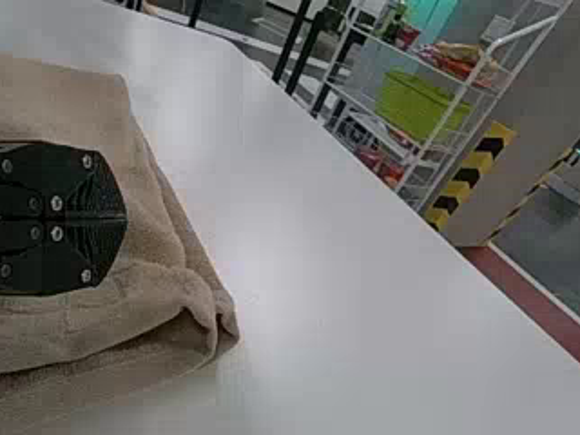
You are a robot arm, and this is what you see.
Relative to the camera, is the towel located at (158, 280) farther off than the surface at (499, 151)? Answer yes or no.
No
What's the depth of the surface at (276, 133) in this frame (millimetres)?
592
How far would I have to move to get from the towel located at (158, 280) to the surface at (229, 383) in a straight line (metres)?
0.072
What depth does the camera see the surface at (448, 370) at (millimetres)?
316
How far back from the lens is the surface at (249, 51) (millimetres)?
5225
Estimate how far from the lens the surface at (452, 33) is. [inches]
89.2
